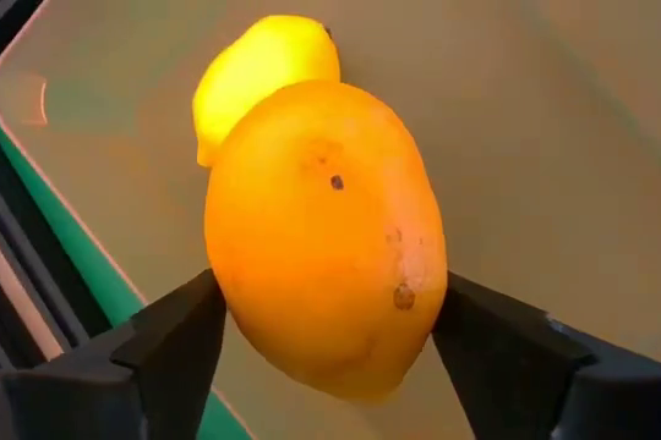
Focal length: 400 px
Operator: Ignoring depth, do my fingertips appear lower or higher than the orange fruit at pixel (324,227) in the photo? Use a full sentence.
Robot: The fingertips are lower in the photo.
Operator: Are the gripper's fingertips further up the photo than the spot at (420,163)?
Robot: No.
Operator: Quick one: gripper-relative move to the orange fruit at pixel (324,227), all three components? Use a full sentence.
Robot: Seen from the gripper's frame, the fingertips reach the orange fruit at pixel (324,227) by moving 0.1 inches to the left, 1.1 inches up and 0.9 inches back.
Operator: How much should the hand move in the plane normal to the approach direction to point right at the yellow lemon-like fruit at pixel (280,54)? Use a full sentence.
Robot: Depth aside, aligning with the yellow lemon-like fruit at pixel (280,54) needs a move of 0.5 inches to the left and 2.5 inches up.
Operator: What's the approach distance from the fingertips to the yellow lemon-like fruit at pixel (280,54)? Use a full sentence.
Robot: The axial distance from the jaws to the yellow lemon-like fruit at pixel (280,54) is 2.1 inches.
